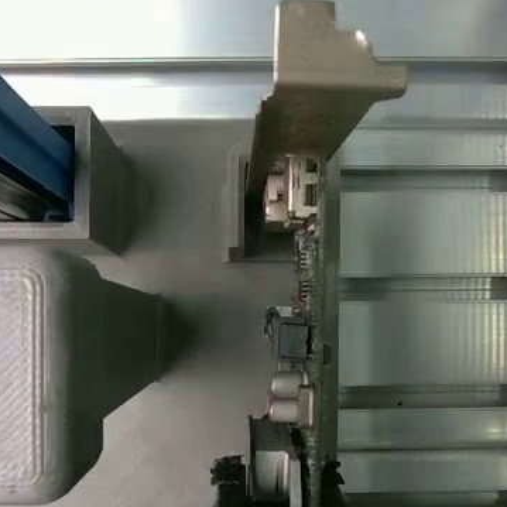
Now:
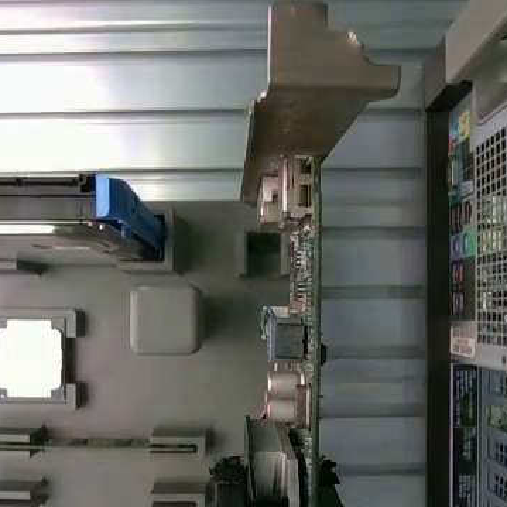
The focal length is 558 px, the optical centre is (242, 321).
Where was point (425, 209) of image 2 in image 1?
out of view
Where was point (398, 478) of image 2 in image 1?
out of view
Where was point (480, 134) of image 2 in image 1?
out of view
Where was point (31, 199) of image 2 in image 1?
out of view
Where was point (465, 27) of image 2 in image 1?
out of view
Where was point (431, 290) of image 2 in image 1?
out of view
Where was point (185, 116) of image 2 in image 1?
out of view
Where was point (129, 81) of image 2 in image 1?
out of view
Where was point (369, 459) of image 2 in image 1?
out of view
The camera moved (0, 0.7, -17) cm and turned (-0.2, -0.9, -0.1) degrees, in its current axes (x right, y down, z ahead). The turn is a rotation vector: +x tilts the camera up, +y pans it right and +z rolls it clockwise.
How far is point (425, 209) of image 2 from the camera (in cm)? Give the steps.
Match in image 1: out of view, so can't triangulate
Estimated depth ≈ 35.4 cm
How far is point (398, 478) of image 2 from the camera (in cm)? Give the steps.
Match in image 1: out of view, so can't triangulate
Estimated depth ≈ 37.4 cm
